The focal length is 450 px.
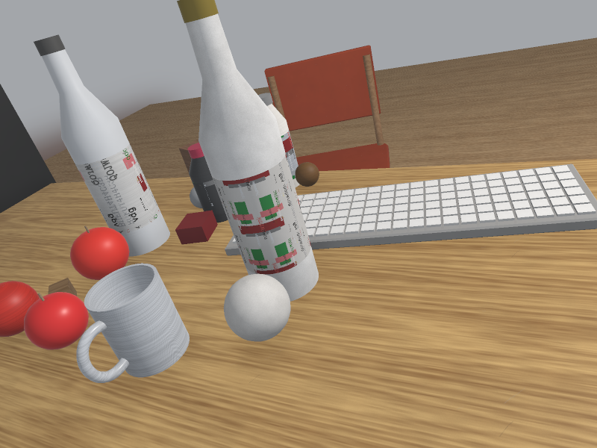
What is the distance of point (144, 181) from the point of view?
2.094 ft

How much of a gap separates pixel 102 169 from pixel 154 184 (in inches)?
12.47

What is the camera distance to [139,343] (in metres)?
0.414

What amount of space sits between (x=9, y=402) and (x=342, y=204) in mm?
434

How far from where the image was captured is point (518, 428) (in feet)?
1.000

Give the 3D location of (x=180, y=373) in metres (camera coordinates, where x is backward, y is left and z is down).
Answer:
(-0.427, 0.113, 0.143)

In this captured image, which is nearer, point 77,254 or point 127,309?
point 127,309

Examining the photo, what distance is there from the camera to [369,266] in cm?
49.9

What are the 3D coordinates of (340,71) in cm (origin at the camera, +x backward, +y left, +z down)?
(-172.1, -16.3, -58.9)

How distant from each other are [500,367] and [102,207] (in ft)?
1.729

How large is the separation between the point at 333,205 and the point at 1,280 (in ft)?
1.746

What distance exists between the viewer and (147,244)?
25.63 inches

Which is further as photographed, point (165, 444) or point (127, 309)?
point (127, 309)

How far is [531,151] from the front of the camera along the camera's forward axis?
8.051ft

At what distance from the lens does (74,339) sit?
0.496 m

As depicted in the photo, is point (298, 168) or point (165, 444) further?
point (298, 168)

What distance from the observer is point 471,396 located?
33.4 centimetres

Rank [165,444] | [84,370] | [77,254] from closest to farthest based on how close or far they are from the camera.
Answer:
[165,444], [84,370], [77,254]

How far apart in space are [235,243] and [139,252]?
0.164m

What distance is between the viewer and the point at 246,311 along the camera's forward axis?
401mm

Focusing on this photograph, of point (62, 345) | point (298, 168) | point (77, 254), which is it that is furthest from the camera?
point (298, 168)

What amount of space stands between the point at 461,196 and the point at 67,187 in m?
0.880

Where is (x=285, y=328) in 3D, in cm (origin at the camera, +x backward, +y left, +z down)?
(-44.5, 1.3, 10.5)
